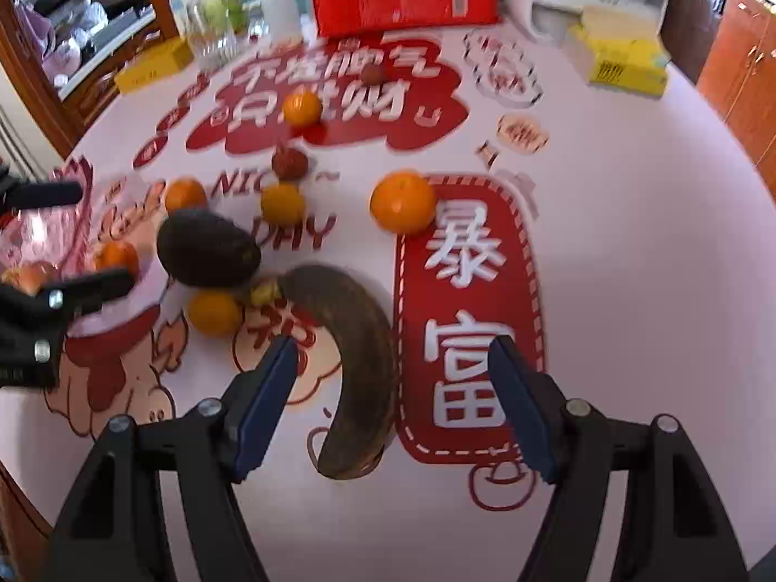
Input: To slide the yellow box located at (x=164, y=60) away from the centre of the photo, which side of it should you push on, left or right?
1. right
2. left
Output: 1
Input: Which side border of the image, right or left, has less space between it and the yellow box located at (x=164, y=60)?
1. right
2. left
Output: 2
